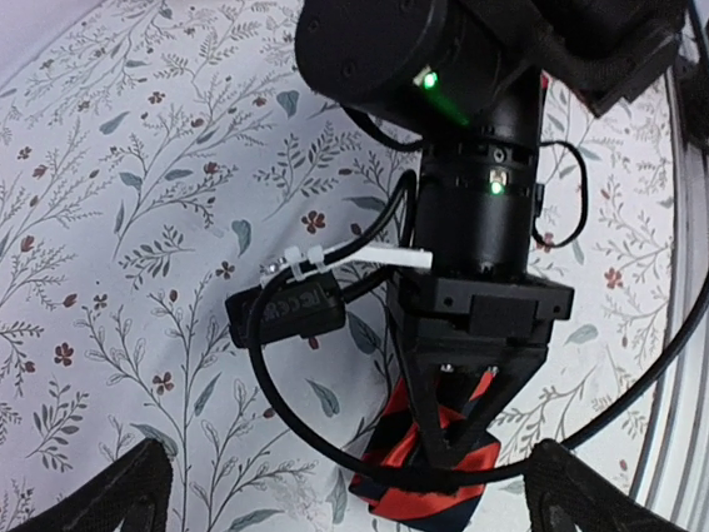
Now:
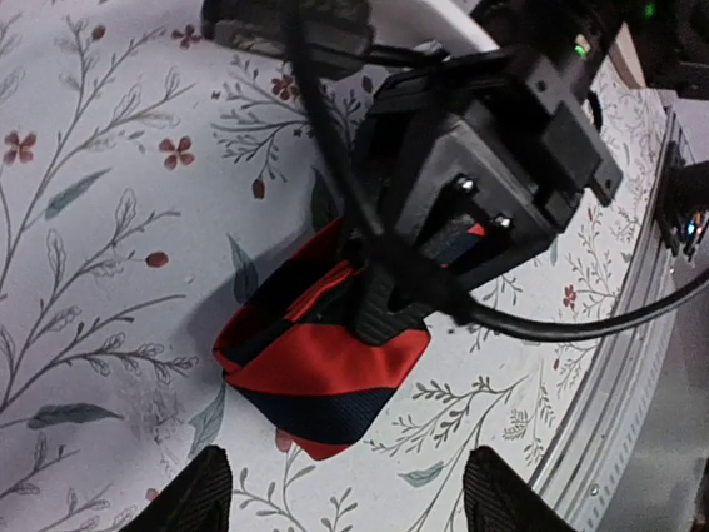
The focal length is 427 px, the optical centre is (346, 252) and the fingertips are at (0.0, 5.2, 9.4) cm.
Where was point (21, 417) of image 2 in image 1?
[222, 531]
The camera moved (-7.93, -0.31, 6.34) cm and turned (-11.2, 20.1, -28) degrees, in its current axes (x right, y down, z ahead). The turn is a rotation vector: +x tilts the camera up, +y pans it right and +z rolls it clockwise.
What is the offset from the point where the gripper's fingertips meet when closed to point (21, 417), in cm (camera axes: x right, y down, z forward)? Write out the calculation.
In image 1: (222, 531)
Lens distortion: too large to triangulate
Depth ~ 11.0 cm
Right of the camera ~ -11.2 cm
Down from the camera ~ 5.7 cm
Offset = (right, down, depth) - fingertips = (-11.2, 5.7, 11.0) - (0.0, 5.2, 9.4) = (-11.2, 0.5, 1.6) cm
Is that point where the fingertips would close? no
